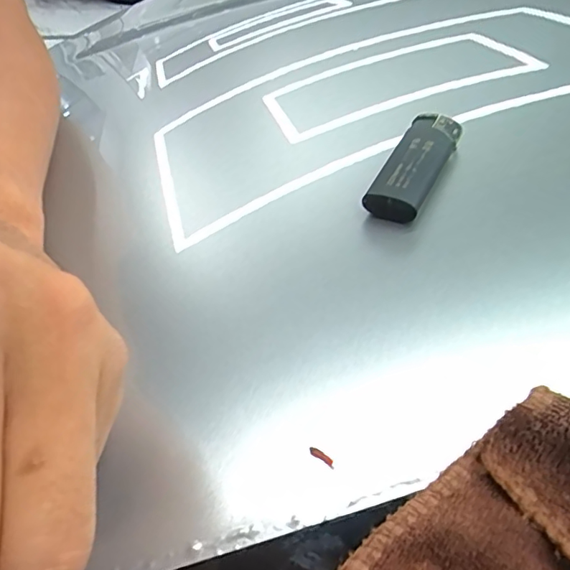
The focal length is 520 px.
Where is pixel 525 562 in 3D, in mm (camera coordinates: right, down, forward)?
(57, 65, 122)

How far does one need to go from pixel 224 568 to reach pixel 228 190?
1679 millimetres

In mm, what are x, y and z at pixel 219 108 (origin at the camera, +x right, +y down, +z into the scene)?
(-208, -560, 1636)

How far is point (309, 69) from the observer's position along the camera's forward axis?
3.855ft

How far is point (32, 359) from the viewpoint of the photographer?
102mm

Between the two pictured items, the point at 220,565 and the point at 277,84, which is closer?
the point at 220,565

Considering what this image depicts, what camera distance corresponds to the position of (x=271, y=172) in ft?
5.16

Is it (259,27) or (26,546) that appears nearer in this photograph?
(26,546)

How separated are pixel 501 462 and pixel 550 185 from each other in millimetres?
219

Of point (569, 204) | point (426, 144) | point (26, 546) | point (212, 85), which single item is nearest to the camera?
point (26, 546)

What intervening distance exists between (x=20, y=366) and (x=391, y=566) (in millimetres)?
97

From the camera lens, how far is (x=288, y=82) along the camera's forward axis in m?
1.27

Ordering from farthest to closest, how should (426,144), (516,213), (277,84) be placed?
(277,84), (516,213), (426,144)

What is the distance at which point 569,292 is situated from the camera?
429 millimetres

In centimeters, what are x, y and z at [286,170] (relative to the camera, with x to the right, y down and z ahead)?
(0.3, -33.6, 151.8)

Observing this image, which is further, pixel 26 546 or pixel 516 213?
pixel 516 213

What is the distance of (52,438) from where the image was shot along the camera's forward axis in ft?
0.33

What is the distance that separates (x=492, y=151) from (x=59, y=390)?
0.26 metres

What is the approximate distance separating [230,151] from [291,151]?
29.6cm

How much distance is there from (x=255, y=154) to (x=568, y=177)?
1372 millimetres

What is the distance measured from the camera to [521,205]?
342mm

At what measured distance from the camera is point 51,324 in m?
0.10

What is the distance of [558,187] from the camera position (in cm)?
30.2
